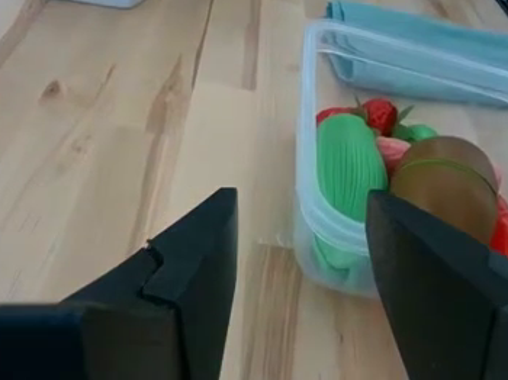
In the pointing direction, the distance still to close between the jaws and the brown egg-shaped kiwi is 0.111 m.
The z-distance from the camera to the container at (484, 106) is 0.408 m.
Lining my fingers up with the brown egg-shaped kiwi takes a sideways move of 0.078 m right.
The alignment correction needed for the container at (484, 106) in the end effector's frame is 0.183 m right and 0.067 m down.
